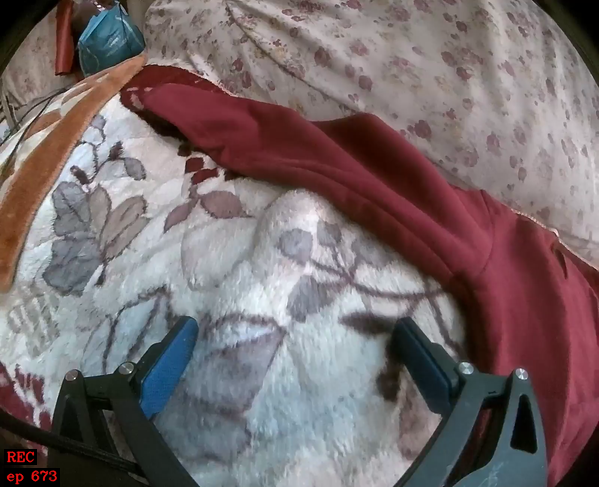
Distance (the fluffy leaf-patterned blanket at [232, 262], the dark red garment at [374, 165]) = 13.6 centimeters.
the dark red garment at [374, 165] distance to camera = 17.4 centimeters.
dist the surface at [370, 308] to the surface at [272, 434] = 8.0 centimeters.
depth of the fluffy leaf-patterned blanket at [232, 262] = 13.3 centimeters.
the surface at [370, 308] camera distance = 11.6 centimeters.
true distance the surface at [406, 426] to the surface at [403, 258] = 10.1 centimeters.
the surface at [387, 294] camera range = 12.2 centimeters.
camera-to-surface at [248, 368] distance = 8.9 centimeters.
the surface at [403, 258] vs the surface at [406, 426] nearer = The surface at [406, 426].
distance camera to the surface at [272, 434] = 7.4 centimeters.
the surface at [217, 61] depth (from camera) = 26.8 centimeters.
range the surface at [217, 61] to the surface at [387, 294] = 41.2 centimeters.
